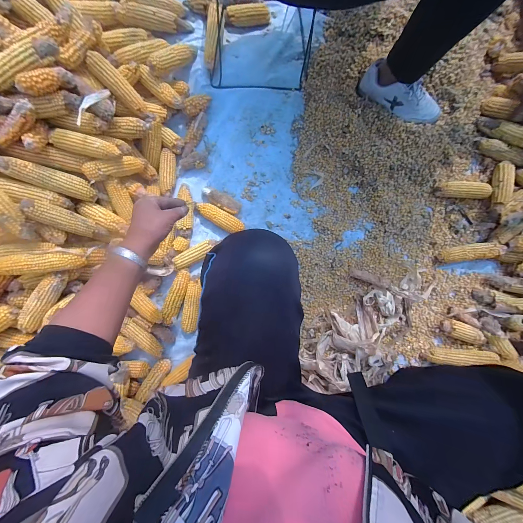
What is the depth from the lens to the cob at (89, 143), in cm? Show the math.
Opposite edges: (48, 136), (121, 154)
Physical span across the view ≈ 18.4 cm
Apparent span = √((121 − 48)² + (154 − 136)²) = 75 px
Focal length ≈ 240 px
Distance = focal length × physical span / apparent span = 240 × 18.4 / 75 = 58.9 cm
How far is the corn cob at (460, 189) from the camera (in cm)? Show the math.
Opposite edges: (435, 188), (492, 191)
Physical span across the view ≈ 17.9 cm
Apparent span = √((492 − 435)² + (191 − 188)²) = 57 px
Distance = focal length × physical span / apparent span = 240 × 17.9 / 57 = 75.4 cm
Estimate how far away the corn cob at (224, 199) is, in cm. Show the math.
Opposite edges: (202, 190), (241, 209)
Physical span across the view ≈ 13.2 cm
Apparent span = √((241 − 202)² + (209 − 190)²) = 43 px
Distance = focal length × physical span / apparent span = 240 × 13.2 / 43 = 73.7 cm
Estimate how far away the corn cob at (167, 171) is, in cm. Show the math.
Opposite edges: (167, 148), (167, 195)
Physical span across the view ≈ 14.5 cm
Apparent span = 195 − 148 = 47 px
Distance = focal length × physical span / apparent span = 240 × 14.5 / 47 = 74.0 cm
